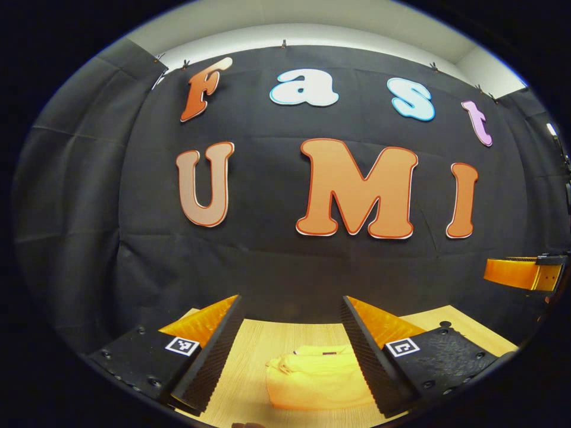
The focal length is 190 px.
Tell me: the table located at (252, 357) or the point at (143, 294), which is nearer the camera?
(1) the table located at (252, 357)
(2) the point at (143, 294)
(1) the table located at (252, 357)

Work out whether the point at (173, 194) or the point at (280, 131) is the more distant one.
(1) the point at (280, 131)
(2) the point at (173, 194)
(2) the point at (173, 194)

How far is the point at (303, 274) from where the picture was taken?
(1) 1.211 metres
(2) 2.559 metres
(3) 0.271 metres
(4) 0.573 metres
(4) 0.573 metres

